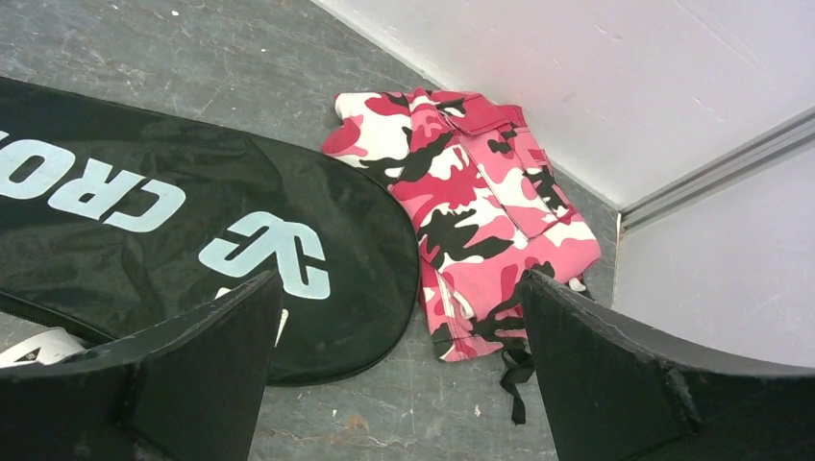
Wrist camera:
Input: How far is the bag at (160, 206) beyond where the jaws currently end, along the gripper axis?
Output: 6.0 in.
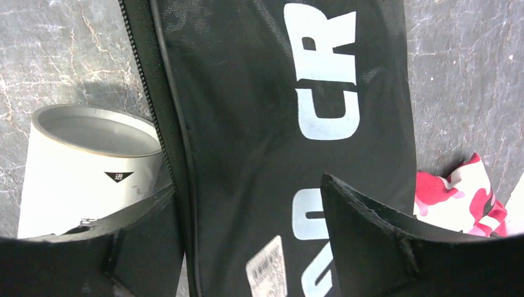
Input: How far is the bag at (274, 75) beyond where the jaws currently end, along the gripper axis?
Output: 2.5 in.
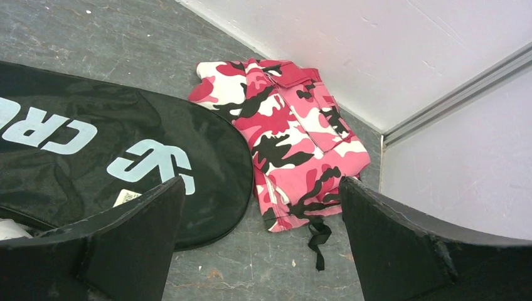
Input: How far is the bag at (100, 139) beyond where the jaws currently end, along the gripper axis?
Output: 6.0 in.
